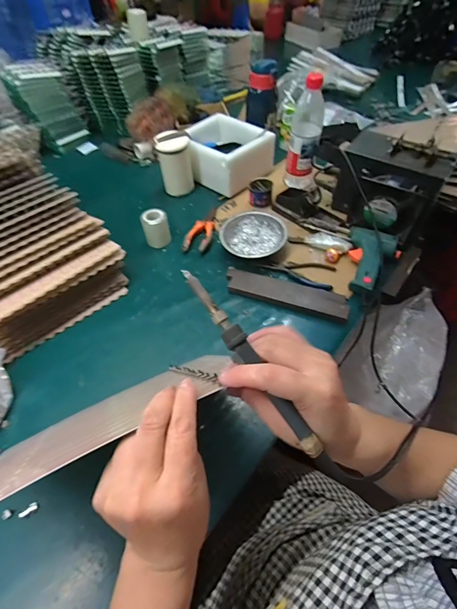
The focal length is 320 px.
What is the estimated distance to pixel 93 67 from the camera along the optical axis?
32.60 inches

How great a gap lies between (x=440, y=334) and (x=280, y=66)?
61.99 inches

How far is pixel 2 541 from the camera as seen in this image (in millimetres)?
369

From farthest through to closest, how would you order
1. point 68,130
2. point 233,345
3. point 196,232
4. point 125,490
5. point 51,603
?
point 68,130, point 196,232, point 51,603, point 233,345, point 125,490

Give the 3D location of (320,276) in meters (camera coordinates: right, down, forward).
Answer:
(0.172, -0.053, 0.603)

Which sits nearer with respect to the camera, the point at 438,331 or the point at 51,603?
the point at 51,603

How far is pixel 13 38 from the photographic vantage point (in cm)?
186.9

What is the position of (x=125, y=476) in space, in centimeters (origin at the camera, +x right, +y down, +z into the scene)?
(-6.9, 11.5, 21.7)

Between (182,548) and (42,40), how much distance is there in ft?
4.205

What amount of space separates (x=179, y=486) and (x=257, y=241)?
515 millimetres

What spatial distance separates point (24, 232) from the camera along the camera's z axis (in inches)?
20.59

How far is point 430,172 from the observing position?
565mm

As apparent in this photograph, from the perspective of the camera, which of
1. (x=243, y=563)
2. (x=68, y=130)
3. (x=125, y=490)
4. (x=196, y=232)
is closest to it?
(x=125, y=490)

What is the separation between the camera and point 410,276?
693mm

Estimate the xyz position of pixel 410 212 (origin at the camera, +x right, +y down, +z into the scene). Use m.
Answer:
(0.326, -0.166, 0.582)

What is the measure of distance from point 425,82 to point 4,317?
149.5 cm

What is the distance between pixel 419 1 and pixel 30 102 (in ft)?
4.387

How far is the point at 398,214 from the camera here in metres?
0.596

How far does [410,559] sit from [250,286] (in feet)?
1.387

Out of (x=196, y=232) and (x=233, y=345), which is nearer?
(x=233, y=345)

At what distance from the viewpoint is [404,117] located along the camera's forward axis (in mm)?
1022

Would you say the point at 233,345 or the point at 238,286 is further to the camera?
the point at 238,286

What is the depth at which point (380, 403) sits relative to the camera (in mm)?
690
